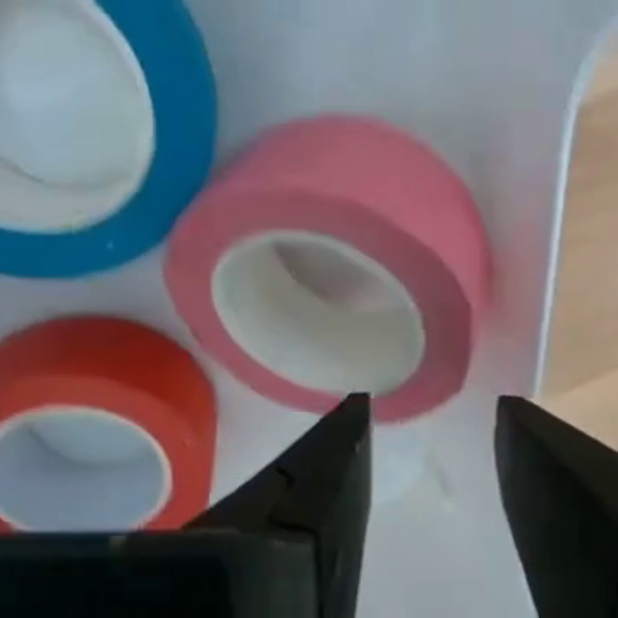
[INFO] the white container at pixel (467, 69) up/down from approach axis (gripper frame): up by 7 centimeters
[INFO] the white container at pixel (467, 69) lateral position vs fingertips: 1 centimeter to the right
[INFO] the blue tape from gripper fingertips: 8 centimeters
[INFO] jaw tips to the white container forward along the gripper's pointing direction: 5 centimeters
